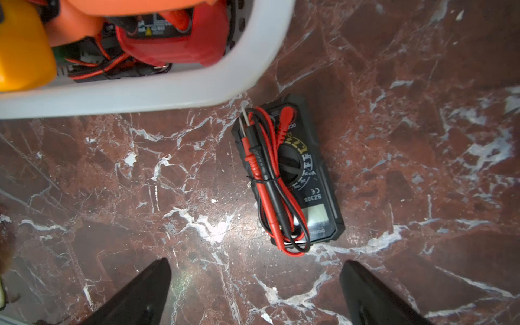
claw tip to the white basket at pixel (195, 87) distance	8.6 cm
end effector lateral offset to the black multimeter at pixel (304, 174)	right by 3.9 cm
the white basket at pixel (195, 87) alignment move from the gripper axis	left by 2.4 cm, then up by 8.0 cm
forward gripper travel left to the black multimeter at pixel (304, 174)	6.6 cm
